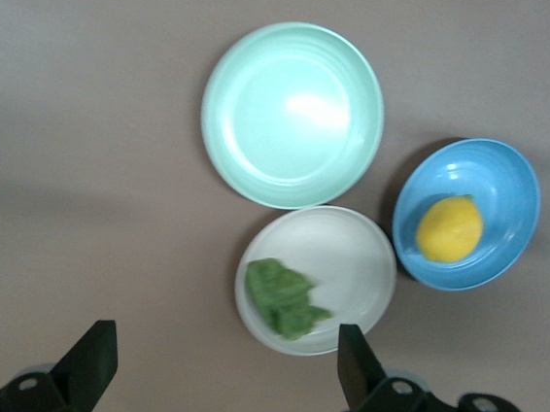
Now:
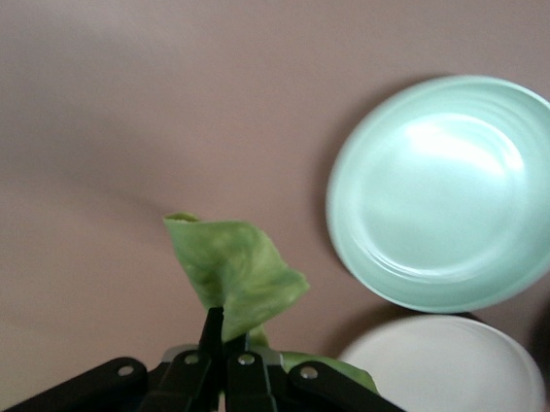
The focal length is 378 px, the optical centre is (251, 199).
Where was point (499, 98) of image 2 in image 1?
[313, 40]
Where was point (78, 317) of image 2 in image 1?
[10, 276]
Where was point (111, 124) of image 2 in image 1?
[17, 96]
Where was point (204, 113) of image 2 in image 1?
[97, 77]
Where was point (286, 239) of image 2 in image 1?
[182, 173]
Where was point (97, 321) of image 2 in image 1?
[29, 276]
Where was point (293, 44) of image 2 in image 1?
[159, 15]
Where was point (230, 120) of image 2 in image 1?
[119, 81]
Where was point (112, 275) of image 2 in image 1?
[37, 230]
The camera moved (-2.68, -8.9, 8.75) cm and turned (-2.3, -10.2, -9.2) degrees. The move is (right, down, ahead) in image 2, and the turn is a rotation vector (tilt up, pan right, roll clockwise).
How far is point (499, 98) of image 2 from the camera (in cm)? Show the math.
In image 1: (313, 40)
Lens distortion: small
With the camera's turn undone = (313, 40) rotated by (2.3, 10.2, 9.2) degrees = (415, 31)
Disparity in x = 415 - 499 = -84 px
Pixels from centre = 415 - 251 = 164 px
Depth = (focal length * move right - pixels from centre * move ahead) / disparity = (378 * (-2.68) - 164 * 8.75) / (-84) = (-1013.04 - 1435) / (-84) = -2448.04 / (-84) = 29.1 cm
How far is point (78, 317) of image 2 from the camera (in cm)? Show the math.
In image 1: (10, 276)
Lens distortion: small
With the camera's turn undone = (10, 276) rotated by (2.3, 10.2, 9.2) degrees = (90, 224)
Disparity in y = 224 - 317 = -93 px
Pixels from centre = 224 - 199 = 25 px
Depth = (focal length * move down - pixels from centre * move ahead) / disparity = (378 * (-8.9) - 25 * 8.75) / (-93) = (-3364.2 - 218.75) / (-93) = -3582.95 / (-93) = 38.5 cm
